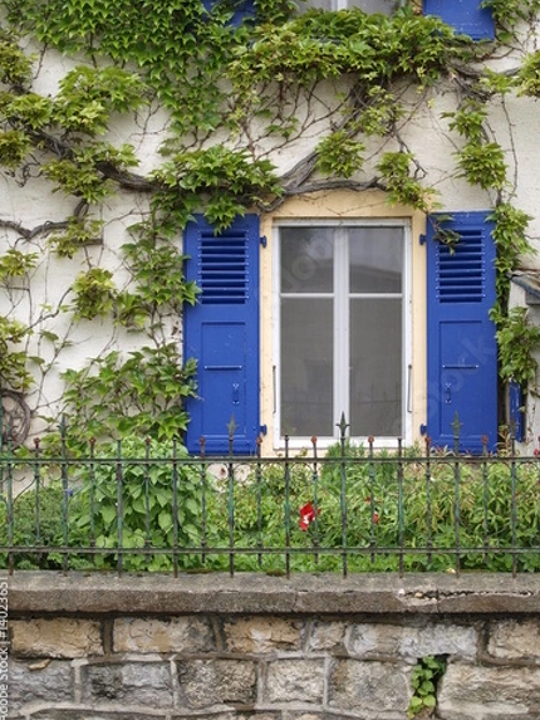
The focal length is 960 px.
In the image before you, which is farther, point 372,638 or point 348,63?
point 348,63

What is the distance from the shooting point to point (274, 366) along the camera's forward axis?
23.0 ft

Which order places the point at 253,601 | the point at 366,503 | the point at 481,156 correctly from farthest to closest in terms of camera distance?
the point at 481,156, the point at 366,503, the point at 253,601

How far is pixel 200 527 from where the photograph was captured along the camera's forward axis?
4.71 m

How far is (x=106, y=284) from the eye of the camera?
22.4 ft

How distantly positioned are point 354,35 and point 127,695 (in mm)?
4641

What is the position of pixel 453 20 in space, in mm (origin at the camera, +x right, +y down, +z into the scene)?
(1315, -2424, 6878)

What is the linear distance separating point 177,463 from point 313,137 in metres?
3.37

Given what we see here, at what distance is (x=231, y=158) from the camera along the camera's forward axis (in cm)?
672

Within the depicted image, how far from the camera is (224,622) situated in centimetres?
427

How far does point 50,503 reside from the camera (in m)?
5.08

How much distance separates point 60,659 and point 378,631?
1.42 metres

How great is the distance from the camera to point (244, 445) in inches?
271

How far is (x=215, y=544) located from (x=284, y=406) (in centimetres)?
243

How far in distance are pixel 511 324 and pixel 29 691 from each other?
401 centimetres

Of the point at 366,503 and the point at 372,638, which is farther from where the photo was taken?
the point at 366,503

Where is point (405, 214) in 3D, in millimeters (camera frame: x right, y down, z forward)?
(976, -1053, 6954)

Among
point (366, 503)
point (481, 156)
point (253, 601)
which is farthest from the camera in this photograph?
point (481, 156)

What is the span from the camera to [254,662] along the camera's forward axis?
4280 mm

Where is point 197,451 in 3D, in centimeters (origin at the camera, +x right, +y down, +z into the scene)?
(-52, 66, 692)

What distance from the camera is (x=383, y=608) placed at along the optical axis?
419cm

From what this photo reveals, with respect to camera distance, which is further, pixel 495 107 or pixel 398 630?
pixel 495 107

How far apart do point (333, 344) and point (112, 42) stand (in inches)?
105
